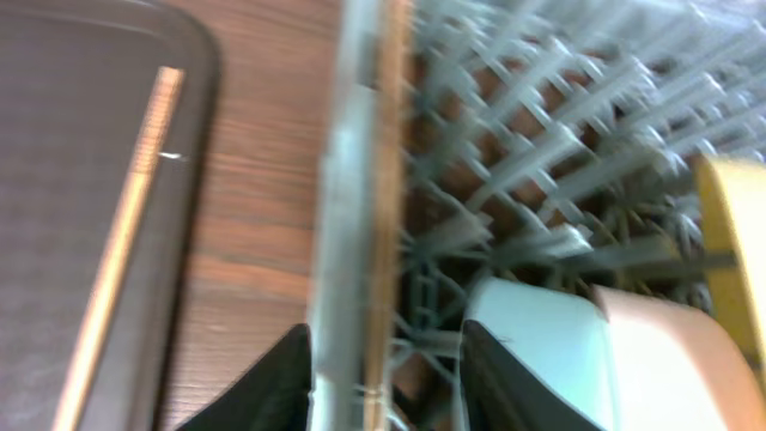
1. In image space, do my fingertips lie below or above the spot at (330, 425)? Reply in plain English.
The fingertips appear above the spot at (330, 425) in the photo.
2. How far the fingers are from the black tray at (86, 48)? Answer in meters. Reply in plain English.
Straight-line range from the fingertips to the black tray at (86, 48): 0.274 meters.
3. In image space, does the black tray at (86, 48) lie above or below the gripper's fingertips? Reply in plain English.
The black tray at (86, 48) appears above the gripper's fingertips in the 2D image.
